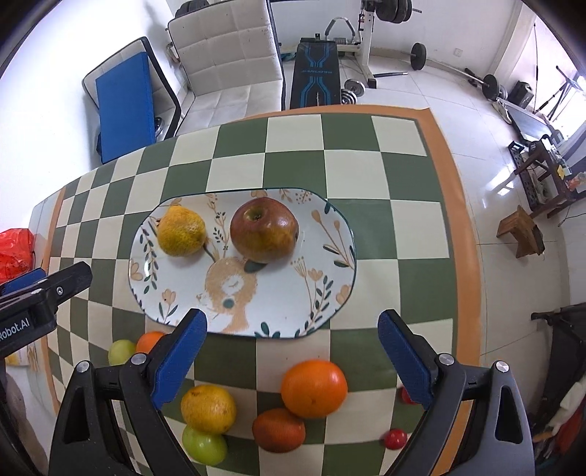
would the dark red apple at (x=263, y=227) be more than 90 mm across No.
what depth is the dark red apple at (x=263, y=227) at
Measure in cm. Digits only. 19.3
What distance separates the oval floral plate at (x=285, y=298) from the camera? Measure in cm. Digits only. 23.1
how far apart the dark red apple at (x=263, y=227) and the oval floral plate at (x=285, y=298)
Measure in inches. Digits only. 3.2
